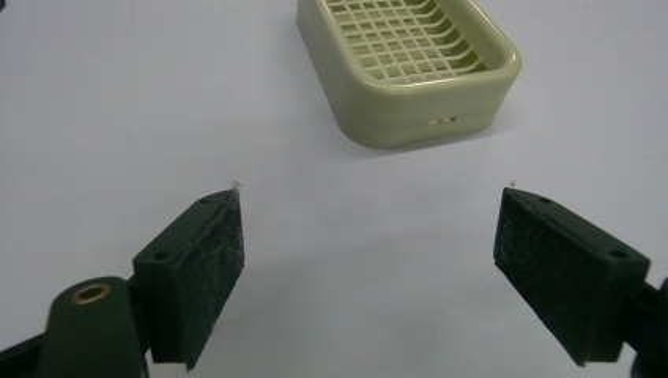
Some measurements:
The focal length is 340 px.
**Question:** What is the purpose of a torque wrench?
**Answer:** A torque wrench is used to tighten a fastener to a specified torque.

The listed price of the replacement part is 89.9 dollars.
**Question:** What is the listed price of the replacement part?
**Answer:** The listed price of the replacement part is 89.9 dollars.

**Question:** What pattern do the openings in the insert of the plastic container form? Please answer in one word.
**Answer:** Grid

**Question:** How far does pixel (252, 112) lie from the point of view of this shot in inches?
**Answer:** 6.7 inches.

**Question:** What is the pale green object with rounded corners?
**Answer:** It appears to be a plastic soap dish.

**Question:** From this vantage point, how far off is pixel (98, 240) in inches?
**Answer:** 5.1 inches.

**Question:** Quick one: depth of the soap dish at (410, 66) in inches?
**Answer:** 6.8 inches.

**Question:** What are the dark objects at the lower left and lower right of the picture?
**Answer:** They are the fingers of a gripper.

